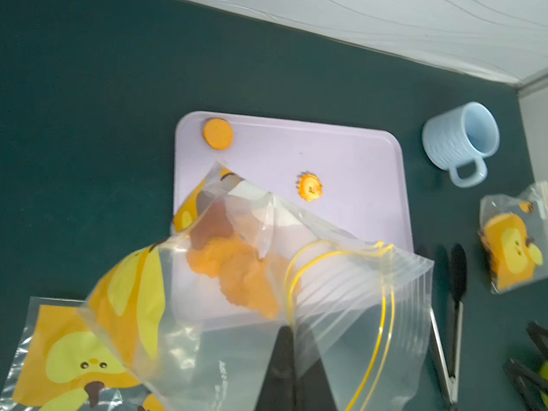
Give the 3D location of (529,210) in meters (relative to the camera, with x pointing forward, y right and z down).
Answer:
(0.541, 0.502, 0.009)

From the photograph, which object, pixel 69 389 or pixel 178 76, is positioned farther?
pixel 178 76

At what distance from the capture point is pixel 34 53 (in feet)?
1.193

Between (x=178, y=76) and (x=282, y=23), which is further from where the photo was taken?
(x=282, y=23)

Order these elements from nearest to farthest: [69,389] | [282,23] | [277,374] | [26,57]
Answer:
1. [277,374]
2. [69,389]
3. [26,57]
4. [282,23]

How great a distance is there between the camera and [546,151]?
25.89 inches

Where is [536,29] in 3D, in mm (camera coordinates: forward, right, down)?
(500, 501, -314)

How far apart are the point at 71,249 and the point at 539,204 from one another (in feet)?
2.572

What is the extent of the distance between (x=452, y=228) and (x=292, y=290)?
1.769 feet

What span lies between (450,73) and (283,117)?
420 mm

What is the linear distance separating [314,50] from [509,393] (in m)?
0.672

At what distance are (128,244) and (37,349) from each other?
0.406 ft

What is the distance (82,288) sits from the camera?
0.351 metres

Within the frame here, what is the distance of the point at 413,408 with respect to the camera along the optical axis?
0.460 m

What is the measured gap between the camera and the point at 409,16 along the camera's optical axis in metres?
0.467

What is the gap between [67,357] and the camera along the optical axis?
0.336 m

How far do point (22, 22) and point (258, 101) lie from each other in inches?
11.91

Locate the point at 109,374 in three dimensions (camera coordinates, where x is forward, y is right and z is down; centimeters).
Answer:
(34.6, -17.7, 17.1)

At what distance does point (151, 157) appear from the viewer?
0.389m

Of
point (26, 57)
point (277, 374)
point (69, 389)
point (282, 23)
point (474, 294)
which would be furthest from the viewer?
point (474, 294)

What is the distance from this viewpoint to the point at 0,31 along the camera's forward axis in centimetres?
35.6

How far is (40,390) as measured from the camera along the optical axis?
0.329m
